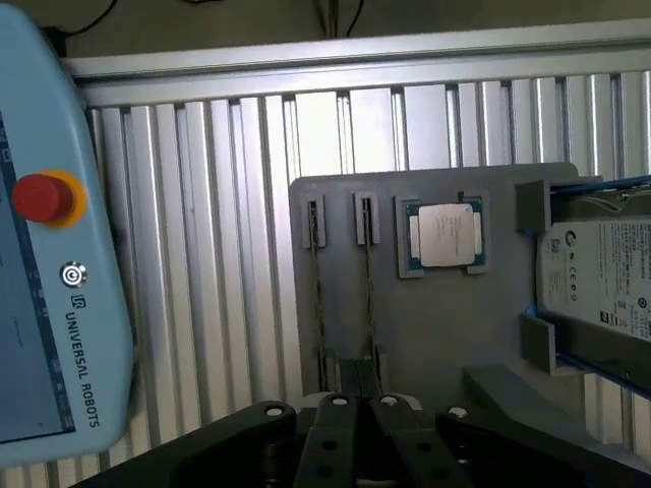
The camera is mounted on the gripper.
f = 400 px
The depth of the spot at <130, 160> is 29.5 cm.
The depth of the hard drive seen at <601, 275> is 21.7 cm.
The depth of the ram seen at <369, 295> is 28.5 cm.
